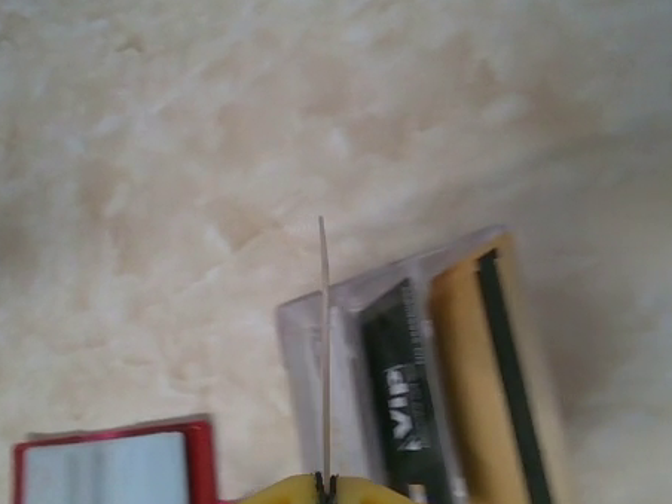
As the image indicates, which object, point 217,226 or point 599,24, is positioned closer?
point 599,24

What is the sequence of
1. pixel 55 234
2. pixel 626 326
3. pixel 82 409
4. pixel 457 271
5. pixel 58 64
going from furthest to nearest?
pixel 58 64
pixel 55 234
pixel 82 409
pixel 626 326
pixel 457 271

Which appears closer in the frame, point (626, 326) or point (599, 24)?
point (626, 326)

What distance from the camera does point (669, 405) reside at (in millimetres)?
204

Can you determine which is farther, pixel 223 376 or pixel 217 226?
pixel 217 226

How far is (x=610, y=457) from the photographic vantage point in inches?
8.23

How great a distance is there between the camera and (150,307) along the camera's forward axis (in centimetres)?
33.5

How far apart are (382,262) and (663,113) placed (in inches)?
4.93

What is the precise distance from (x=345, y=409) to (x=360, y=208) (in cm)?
10.1

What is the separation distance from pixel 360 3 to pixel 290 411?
8.14 inches

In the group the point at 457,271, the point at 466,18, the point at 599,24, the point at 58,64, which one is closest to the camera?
the point at 457,271

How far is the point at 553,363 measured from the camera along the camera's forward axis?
22.5 cm

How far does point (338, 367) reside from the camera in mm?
226

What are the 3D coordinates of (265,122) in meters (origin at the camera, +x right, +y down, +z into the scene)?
(-0.038, -0.069, 0.320)

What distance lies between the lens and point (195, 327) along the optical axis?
0.316m

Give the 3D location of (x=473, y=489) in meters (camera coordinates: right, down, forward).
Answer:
(0.045, 0.079, 0.189)

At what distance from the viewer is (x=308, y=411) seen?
0.272 meters

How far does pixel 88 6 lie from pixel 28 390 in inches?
10.64

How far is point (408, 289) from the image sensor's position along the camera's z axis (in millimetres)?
202

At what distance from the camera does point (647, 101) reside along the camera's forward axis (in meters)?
0.229

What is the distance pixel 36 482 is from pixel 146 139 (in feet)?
0.723

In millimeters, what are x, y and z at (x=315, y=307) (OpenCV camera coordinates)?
(-10, 27, 281)

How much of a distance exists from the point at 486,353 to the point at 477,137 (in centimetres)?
11.3
